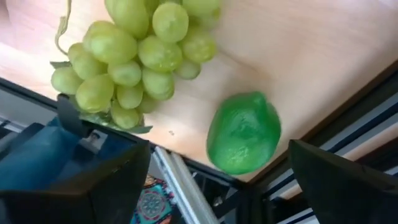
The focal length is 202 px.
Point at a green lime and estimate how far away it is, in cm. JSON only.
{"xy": [244, 132], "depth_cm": 13.0}
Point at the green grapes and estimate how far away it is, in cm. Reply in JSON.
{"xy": [133, 53], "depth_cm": 10.3}
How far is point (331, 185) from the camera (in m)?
0.076
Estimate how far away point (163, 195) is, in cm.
166.3
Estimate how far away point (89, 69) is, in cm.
11.5
